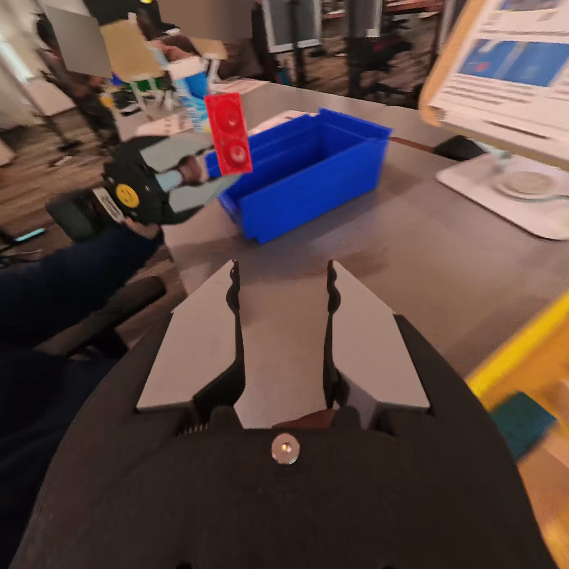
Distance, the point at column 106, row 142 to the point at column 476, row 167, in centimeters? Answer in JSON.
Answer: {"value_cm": 445.5}
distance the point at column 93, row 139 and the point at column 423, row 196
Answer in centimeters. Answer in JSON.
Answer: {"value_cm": 561.2}
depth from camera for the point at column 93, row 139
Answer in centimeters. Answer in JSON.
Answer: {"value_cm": 410.7}
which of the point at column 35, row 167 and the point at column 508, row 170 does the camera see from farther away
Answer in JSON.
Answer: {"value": "point at column 35, row 167"}
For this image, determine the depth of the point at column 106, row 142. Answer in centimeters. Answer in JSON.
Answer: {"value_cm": 336.0}
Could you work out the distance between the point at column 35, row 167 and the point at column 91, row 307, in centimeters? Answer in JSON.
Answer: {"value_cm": 520.4}
